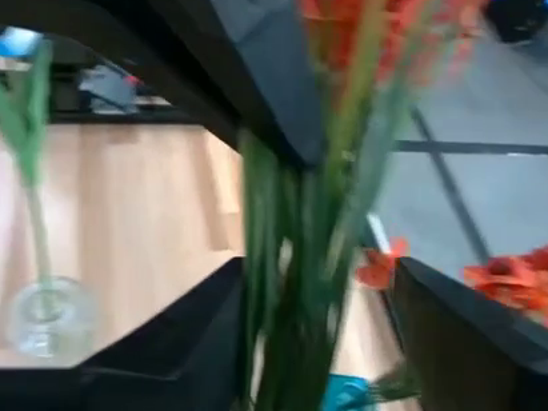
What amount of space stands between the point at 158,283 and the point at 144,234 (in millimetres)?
65

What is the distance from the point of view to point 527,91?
264.1 cm

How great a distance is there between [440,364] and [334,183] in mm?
45

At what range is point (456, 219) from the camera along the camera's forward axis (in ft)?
6.17

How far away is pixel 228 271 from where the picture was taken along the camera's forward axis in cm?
9.6

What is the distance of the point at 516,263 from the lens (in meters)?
0.22

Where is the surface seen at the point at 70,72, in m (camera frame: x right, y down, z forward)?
(-0.249, -0.162, 0.538)

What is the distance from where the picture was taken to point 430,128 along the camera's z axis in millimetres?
2175

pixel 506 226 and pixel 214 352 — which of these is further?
pixel 506 226

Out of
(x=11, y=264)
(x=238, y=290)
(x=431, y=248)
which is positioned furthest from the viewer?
(x=431, y=248)

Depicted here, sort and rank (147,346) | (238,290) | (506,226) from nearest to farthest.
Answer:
(147,346) → (238,290) → (506,226)

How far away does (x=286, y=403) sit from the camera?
0.10 meters

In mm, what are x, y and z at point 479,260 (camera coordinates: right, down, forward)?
(863, 232, 1785)

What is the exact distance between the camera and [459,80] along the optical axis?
2490 mm

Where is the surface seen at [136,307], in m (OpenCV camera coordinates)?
(-0.148, 0.110, 0.475)

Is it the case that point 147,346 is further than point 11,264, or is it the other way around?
point 11,264

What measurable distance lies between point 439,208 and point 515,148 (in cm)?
77.3

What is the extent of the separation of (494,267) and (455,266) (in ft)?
5.42

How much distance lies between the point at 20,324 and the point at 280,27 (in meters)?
0.37

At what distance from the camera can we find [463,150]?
2.17 m

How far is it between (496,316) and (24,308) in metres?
0.38

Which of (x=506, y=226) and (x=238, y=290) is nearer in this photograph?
(x=238, y=290)

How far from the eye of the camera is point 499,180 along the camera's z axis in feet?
6.88
